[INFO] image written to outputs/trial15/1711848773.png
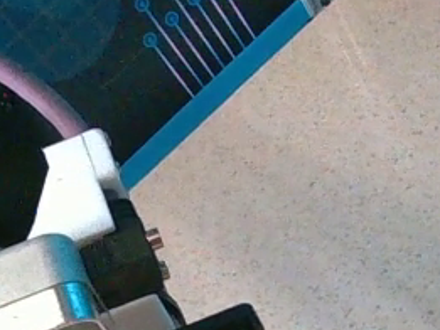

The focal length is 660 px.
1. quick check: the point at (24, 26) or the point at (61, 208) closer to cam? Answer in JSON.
{"answer": "point at (61, 208)"}
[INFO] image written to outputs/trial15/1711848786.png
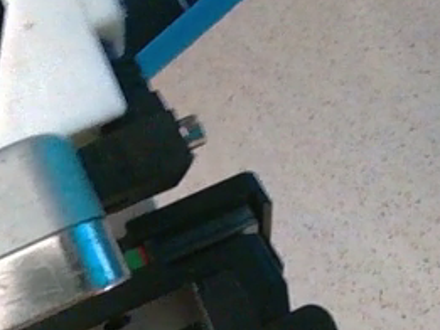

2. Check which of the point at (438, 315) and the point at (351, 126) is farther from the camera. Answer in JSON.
{"answer": "point at (351, 126)"}
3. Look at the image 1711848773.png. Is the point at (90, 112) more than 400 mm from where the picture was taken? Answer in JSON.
{"answer": true}
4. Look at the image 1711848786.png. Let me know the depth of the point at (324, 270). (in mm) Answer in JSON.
{"answer_mm": 501}
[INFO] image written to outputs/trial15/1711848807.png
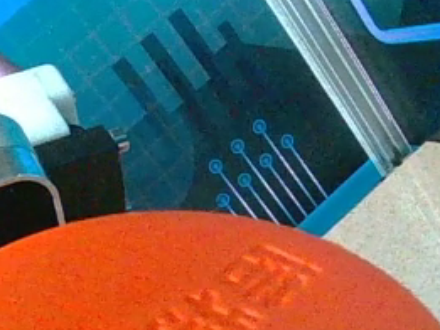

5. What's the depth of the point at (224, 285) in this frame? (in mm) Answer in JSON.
{"answer_mm": 73}
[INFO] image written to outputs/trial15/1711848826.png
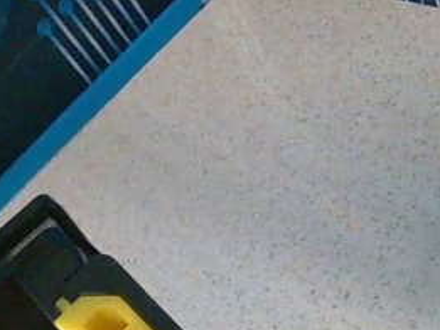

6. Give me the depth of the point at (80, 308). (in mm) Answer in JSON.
{"answer_mm": 182}
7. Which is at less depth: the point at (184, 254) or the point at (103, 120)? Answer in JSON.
{"answer": "point at (184, 254)"}
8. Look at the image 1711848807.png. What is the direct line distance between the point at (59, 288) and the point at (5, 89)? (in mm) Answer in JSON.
{"answer_mm": 86}
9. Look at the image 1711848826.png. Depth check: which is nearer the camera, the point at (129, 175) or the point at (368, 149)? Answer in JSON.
{"answer": "point at (368, 149)"}
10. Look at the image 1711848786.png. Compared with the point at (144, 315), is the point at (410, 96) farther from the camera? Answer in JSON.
{"answer": true}
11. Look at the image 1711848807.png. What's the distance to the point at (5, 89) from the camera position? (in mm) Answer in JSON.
{"answer_mm": 146}
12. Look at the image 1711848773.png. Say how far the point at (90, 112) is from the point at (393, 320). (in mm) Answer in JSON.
{"answer_mm": 478}
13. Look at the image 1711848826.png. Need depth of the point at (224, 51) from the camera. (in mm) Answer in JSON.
{"answer_mm": 753}
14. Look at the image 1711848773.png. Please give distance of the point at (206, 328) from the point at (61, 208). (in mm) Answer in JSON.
{"answer_mm": 64}
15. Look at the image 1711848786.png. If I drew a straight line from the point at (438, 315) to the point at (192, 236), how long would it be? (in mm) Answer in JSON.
{"answer_mm": 332}
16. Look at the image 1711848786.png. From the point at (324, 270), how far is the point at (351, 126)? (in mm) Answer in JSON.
{"answer_mm": 141}
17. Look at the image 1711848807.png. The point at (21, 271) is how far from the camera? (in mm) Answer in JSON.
{"answer_mm": 73}
